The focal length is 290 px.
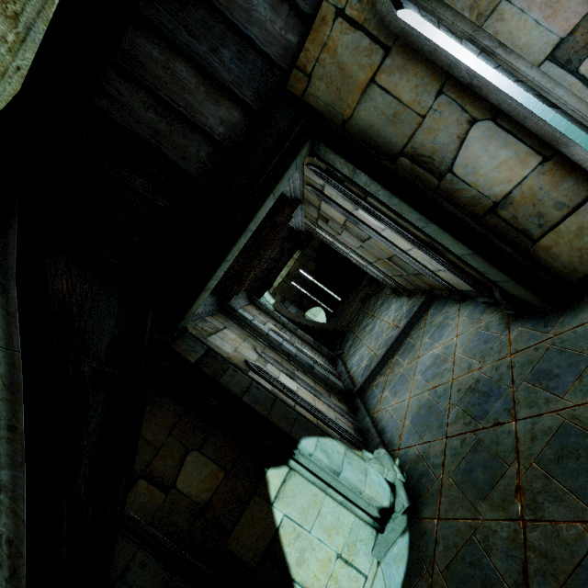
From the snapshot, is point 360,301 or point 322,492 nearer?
point 322,492

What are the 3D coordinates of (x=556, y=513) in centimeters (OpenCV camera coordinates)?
(204, 170, 229)

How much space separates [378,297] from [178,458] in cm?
974

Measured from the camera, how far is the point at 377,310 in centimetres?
1052

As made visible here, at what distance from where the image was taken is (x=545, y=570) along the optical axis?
6.98ft

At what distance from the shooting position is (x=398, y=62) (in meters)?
2.98

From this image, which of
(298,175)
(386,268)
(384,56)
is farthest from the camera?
(386,268)

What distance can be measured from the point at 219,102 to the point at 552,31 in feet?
9.51

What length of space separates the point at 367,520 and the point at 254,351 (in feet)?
10.5

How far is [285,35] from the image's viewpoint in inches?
109

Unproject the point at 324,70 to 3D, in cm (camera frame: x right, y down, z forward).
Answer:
(34, -245, 322)

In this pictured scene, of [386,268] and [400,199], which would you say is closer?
[400,199]

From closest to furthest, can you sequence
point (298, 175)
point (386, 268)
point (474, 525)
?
1. point (474, 525)
2. point (298, 175)
3. point (386, 268)

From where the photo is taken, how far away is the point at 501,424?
3201 mm

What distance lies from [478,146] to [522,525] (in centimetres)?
352

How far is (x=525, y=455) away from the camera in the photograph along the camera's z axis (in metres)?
2.77

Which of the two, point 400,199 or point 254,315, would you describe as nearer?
point 400,199

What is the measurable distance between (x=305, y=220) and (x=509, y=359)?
6.48m

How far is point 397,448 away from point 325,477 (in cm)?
154

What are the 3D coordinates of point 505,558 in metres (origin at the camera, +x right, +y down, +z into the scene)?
(1.72, 2.14, 2.39)

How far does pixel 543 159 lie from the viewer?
2938 mm

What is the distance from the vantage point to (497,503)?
8.89ft

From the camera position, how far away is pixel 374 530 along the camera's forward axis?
3.56 metres
